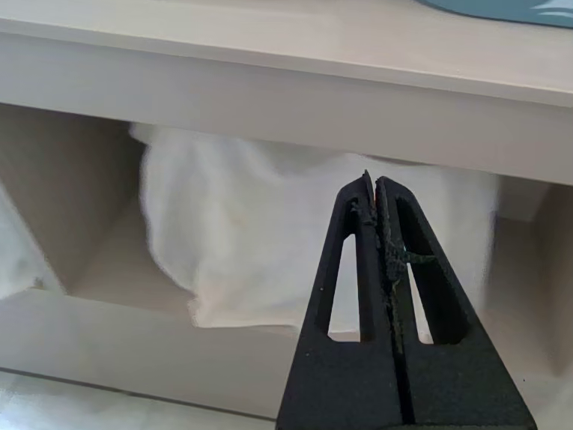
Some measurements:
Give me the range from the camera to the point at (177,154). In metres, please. 0.688
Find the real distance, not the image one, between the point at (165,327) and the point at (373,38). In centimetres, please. 61.1
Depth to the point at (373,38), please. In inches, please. 17.7
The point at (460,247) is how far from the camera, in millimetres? 688
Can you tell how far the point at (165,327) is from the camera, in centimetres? 85.8
